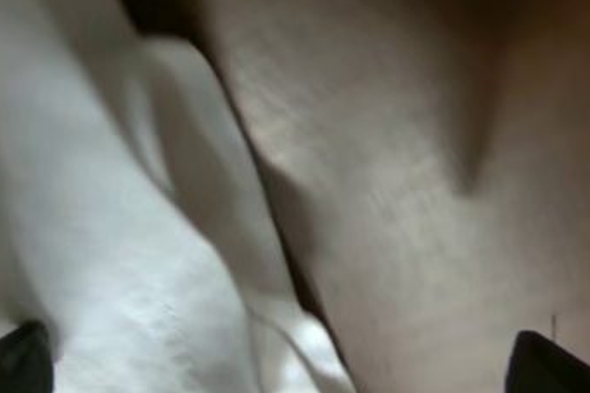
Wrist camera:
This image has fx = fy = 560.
Centering the tool tip on the white garment seen at (106, 210) calls for a sideways translation of 3 cm to the left.
According to the wrist camera, the white garment seen at (106, 210) sits relative to the claw's center line at 2 cm up.
Along where the gripper points, the separation between its tips and the white garment seen at (106, 210) is 2 cm.
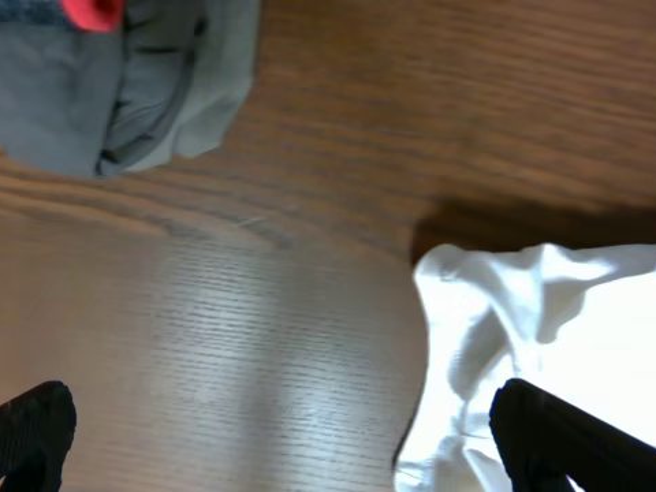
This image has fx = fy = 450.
Centering the tool tip on the white garment seen at (589, 321) calls for a sideways translation of 15 cm to the right.
Along where the gripper points, the separation between its tips and the white garment seen at (589, 321) is 11 cm.
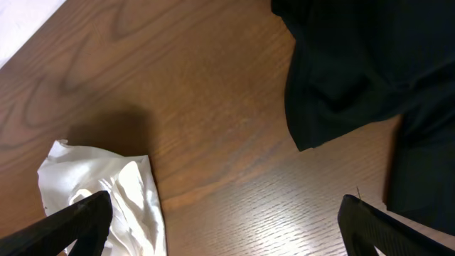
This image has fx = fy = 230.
Centering the tool tip on the white garment seen at (81, 170) calls for a sideways translation of 18 cm to the left.
Along where the gripper points, the separation between its tips and the white garment seen at (81, 170) is 17 cm.
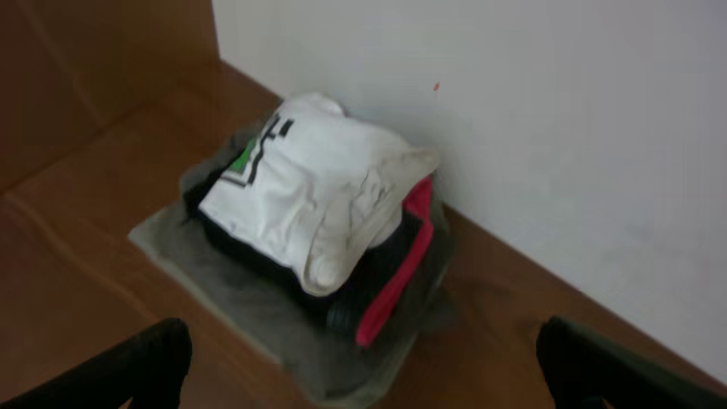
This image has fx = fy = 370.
Centering the tool tip on the white garment seen at (307, 198) calls for a sideways translation of 6 cm to the left.
Along where the gripper points, the separation between its tips and the white garment seen at (307, 198) is 27 cm.
